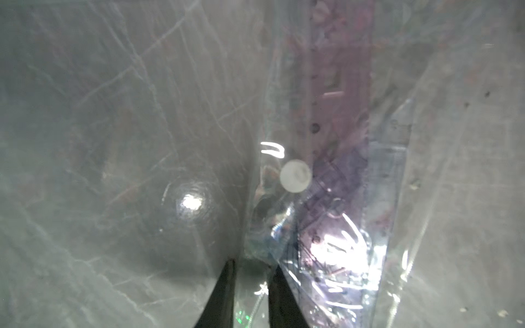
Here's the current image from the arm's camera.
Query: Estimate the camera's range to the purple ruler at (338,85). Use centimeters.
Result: That's 7.6cm.
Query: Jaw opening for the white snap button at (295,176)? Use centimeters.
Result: Somewhere near 1.5cm.
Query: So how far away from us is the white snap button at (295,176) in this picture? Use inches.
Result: Approximately 3.3in.
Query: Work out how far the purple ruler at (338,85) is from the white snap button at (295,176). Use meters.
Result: 0.040m
